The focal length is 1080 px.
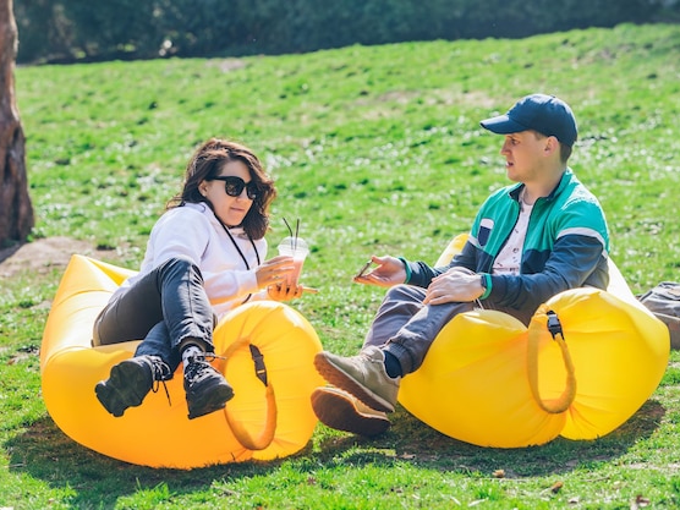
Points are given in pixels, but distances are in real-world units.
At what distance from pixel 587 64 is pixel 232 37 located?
31.0 ft

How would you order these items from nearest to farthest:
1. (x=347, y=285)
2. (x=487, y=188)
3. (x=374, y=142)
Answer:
(x=347, y=285) < (x=487, y=188) < (x=374, y=142)

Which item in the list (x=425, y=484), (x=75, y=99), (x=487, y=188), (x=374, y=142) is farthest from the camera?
(x=75, y=99)

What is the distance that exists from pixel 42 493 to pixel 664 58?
13.7 meters

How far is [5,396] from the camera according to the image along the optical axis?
6.54m

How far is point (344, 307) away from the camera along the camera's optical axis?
27.5ft

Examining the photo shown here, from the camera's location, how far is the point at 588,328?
5.18 metres

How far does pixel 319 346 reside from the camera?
534 centimetres

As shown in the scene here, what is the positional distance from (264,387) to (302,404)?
20cm

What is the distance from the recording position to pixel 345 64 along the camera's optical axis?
18.3 meters

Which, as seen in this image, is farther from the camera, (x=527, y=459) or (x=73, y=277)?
(x=73, y=277)

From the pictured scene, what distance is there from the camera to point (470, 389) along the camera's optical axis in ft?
16.7

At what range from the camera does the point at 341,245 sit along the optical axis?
33.9 feet

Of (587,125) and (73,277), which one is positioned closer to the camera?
(73,277)

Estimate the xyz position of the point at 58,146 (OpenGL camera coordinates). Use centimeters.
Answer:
(-395, 152, -1517)

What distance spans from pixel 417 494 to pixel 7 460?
2193 mm

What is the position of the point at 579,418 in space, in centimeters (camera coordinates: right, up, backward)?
(115, -79, -524)

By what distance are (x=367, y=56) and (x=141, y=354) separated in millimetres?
14267

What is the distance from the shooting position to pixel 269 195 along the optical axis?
236 inches

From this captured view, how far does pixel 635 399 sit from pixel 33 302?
5466mm

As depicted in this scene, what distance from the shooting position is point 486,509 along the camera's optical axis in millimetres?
4210

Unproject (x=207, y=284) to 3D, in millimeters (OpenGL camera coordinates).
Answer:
(-666, -147, -5442)
